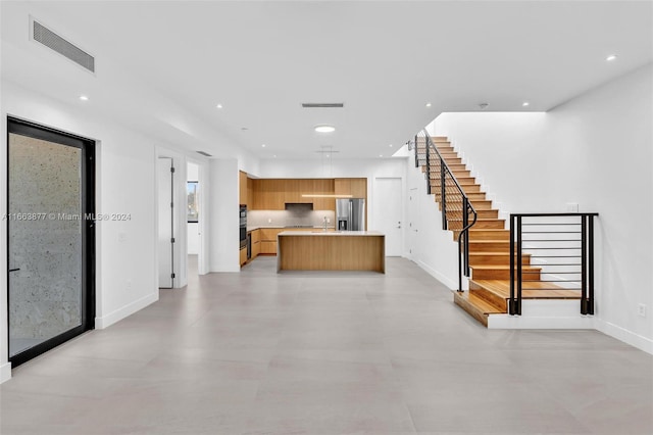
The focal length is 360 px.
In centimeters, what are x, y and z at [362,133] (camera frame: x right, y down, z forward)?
(68, -157, 674)

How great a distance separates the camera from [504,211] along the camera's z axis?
6301mm

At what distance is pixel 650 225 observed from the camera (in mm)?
3510

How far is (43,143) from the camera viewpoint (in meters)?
3.67

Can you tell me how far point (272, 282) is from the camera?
6.96 m

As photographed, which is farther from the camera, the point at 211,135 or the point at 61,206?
the point at 211,135

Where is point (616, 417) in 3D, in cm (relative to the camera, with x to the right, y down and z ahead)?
(194, 133, 241)

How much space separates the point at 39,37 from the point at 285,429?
10.3ft

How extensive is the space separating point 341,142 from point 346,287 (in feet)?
10.1

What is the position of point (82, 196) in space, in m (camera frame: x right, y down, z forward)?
(-2.84, -0.24, 4.20)

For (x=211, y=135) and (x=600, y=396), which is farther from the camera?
(x=211, y=135)

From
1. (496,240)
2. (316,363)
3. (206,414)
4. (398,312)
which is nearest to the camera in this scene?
(206,414)

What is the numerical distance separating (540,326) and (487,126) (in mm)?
4037

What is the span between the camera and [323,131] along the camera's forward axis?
6.28m

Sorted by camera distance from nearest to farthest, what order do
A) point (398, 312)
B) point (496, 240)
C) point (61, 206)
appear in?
point (61, 206) → point (398, 312) → point (496, 240)

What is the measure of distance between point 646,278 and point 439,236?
3.76m

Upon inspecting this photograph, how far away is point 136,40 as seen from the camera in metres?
2.97

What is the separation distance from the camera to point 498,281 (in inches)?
204

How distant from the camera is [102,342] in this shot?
3.82 meters

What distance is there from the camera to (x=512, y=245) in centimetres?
423

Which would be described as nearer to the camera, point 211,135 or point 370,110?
point 370,110

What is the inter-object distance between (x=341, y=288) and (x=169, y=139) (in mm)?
3718

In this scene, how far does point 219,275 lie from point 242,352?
447 cm
